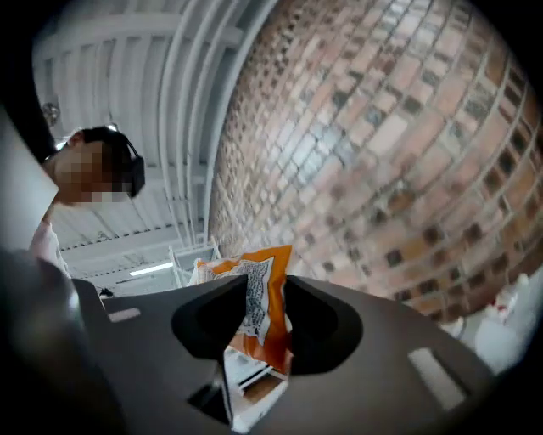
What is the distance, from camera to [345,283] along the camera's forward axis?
0.359 metres

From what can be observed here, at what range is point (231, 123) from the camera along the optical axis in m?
0.787

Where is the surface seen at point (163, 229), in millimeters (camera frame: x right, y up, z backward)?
(-2113, -283, -2080)

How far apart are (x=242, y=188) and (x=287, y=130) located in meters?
0.458

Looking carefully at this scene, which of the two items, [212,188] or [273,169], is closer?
[273,169]

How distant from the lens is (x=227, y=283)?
0.077 m

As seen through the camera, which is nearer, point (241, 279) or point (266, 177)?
point (241, 279)

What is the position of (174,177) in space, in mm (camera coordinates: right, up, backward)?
(-1249, 496, -1395)

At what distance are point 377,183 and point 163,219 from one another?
109.30 inches

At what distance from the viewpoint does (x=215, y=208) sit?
55.53 inches

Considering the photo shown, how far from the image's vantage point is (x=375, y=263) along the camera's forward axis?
0.919ft

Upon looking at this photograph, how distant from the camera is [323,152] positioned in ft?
1.132

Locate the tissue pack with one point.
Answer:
[273,328]

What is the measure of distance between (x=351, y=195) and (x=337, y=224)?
9.6 centimetres

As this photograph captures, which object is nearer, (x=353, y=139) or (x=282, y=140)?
(x=353, y=139)

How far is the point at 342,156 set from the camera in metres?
0.306

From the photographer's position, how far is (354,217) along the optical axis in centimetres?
31.4

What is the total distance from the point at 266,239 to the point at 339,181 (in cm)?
46.6
